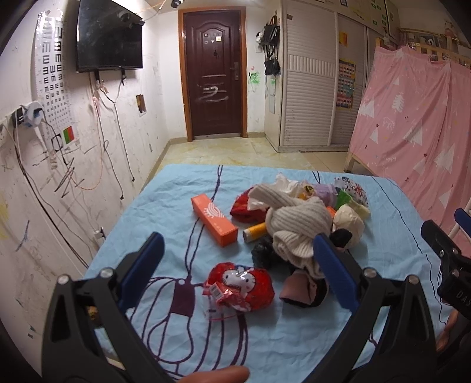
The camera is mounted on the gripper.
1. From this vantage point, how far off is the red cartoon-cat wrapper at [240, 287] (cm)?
15.2 cm
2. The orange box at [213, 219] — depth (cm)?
23.5 cm
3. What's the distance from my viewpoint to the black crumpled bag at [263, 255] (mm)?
190 mm
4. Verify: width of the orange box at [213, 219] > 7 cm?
No
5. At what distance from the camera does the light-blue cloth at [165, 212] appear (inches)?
10.9 in
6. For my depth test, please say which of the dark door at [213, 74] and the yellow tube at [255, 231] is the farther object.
The dark door
